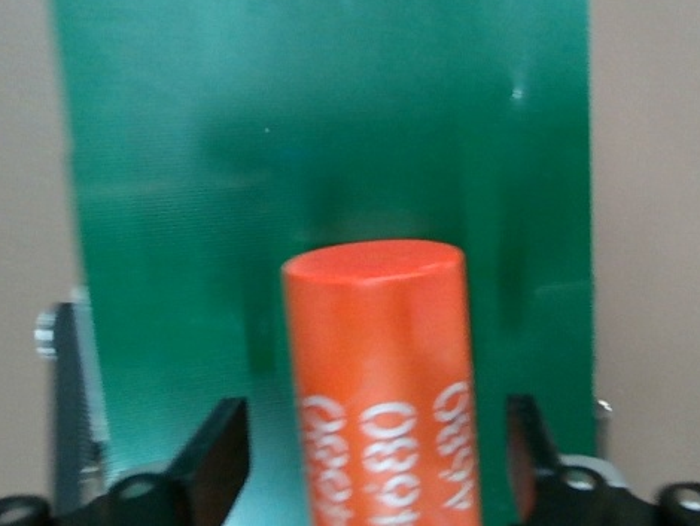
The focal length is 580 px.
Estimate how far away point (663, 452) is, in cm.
27.1
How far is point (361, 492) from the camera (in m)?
0.132
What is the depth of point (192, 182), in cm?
15.9
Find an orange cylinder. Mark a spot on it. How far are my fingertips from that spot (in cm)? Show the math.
Where the fingertips would meet: at (379, 419), depth ≈ 16.4 cm
Orange cylinder: at (379, 330), depth ≈ 12.8 cm
Forward = object depth − fingertip depth = 12.8 − 16.4 = -3.6 cm
Right of the fingertips ≈ 0.2 cm
Down from the fingertips ≈ -3.4 cm
Distance = √(forward² + right² + down²) = √((-3.6)² + 0.2² + (-3.4)²) = 5.0 cm
